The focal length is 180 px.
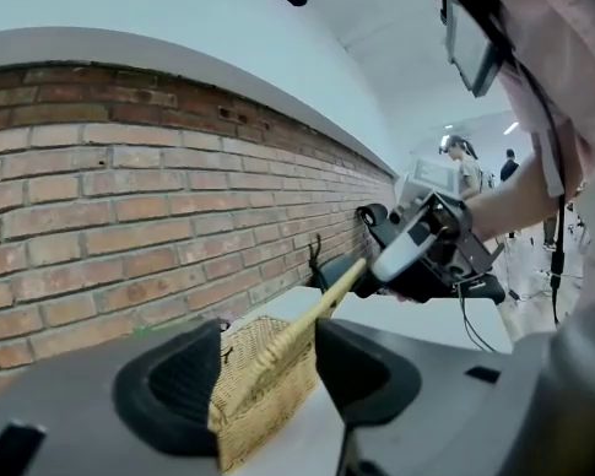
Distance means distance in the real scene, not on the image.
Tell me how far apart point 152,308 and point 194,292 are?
10.4 centimetres

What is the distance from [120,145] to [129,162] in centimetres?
4.8

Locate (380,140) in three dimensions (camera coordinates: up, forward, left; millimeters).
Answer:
(897, 1575, -802)

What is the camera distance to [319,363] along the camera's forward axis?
0.087m

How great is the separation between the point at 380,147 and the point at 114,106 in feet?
6.159

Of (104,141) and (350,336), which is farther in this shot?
(104,141)

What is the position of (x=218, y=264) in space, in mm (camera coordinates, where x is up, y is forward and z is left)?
(-71, 456, 205)

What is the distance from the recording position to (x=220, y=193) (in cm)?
48.7

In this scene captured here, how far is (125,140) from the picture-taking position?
0.277 m

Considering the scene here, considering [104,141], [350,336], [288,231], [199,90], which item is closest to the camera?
[350,336]

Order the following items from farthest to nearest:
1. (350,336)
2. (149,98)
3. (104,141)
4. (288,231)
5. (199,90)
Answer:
(288,231) > (199,90) > (149,98) > (104,141) > (350,336)

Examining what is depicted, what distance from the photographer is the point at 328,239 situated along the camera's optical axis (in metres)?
1.004

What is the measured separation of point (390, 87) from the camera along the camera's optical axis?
1310 mm

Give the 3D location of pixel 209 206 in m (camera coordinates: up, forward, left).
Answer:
(0.084, 0.452, 0.234)

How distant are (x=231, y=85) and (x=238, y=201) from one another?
1.170 feet

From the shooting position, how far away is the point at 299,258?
765 millimetres

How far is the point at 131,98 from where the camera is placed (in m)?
0.277

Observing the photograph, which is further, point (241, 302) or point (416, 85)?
point (416, 85)

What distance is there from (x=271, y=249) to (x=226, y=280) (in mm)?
207

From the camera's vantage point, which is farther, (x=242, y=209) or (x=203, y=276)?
(x=242, y=209)

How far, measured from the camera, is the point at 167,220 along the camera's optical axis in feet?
1.169

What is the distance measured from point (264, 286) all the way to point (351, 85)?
4.303ft

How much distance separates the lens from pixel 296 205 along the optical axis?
797 mm
